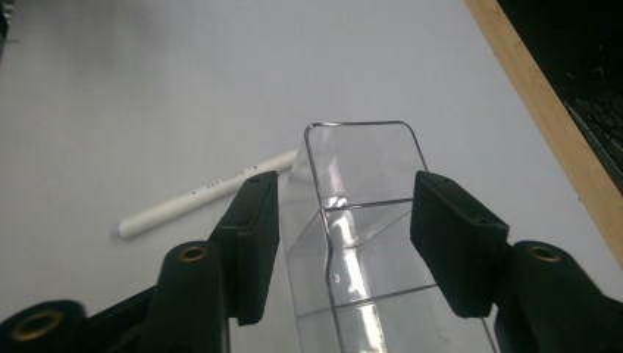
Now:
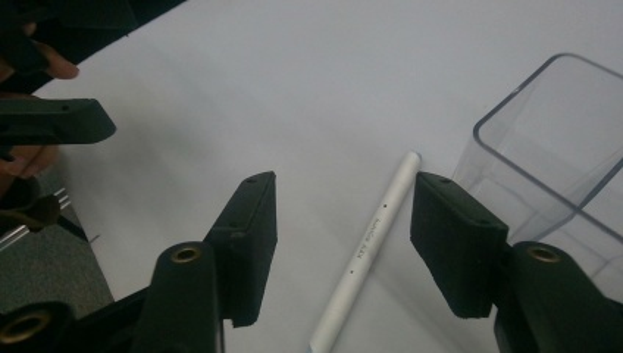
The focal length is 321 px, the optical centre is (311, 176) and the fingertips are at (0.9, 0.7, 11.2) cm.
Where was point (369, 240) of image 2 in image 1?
[224, 181]
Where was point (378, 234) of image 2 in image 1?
[235, 182]
